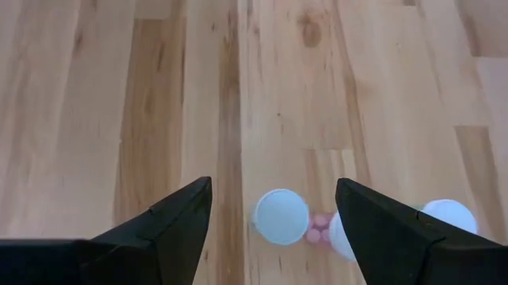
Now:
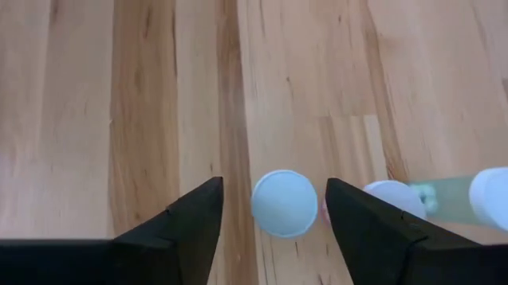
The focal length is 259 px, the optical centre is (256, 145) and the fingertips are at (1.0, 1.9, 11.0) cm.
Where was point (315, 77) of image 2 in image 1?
[302, 114]
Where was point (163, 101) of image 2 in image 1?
[169, 126]
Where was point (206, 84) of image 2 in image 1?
[209, 113]
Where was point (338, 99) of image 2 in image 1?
[321, 134]
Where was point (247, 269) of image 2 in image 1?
[236, 281]
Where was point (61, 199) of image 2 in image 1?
[68, 209]
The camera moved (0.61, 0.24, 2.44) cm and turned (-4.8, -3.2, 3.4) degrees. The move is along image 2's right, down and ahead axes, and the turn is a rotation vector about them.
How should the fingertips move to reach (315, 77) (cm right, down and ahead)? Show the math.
Match in image 1: (302, 114)
Lens distortion: small
Without the rotation = (302, 114) rotated by (4.8, 3.2, -3.4) degrees = (315, 88)
Parallax in y = 88 − 77 = 11 px
Pixels from centre = 88 − 145 = -57 px
Depth = (focal length × move down − pixels from centre × move ahead) ÷ parallax = (259 × 0.24 − (-57) × 2.44) ÷ 11 = (62.16 − (-139.08)) ÷ 11 = 201.24 ÷ 11 = 18.3 cm
Right of the camera = (x − centre x) × depth ÷ focal length = (315 − 256) × 18.3 ÷ 259 = 4.2 cm
Down from the camera = (y − centre y) × depth ÷ focal length = (77 − 145) × 18.3 ÷ 259 = -4.8 cm
From the fingertips = (right, down, depth) − fingertips = (4.2, -4.8, 18.3) − (1.0, 1.9, 11.0) = (3.2, -6.7, 7.3) cm
Between the fingers? no
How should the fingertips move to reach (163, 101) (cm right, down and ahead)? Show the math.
Match in image 1: (169, 126)
Lens distortion: small
Without the rotation = (169, 126) rotated by (4.8, 3.2, -3.4) degrees = (183, 109)
Parallax in x = 183 − 163 = 20 px
Pixels from centre = 183 − 256 = -73 px
Depth = (focal length × move right − pixels from centre × move ahead) ÷ parallax = (259 × 0.61 − (-73) × 2.44) ÷ 20 = (157.99 − (-178.12)) ÷ 20 = 336.11 ÷ 20 = 16.8 cm
Right of the camera = (x − centre x) × depth ÷ focal length = (163 − 256) × 16.8 ÷ 259 = -6.0 cm
Down from the camera = (y − centre y) × depth ÷ focal length = (101 − 145) × 16.8 ÷ 259 = -2.9 cm
From the fingertips = (right, down, depth) − fingertips = (-6.0, -2.9, 16.8) − (1.0, 1.9, 11.0) = (-7.0, -4.8, 5.8) cm
Between the fingers? no
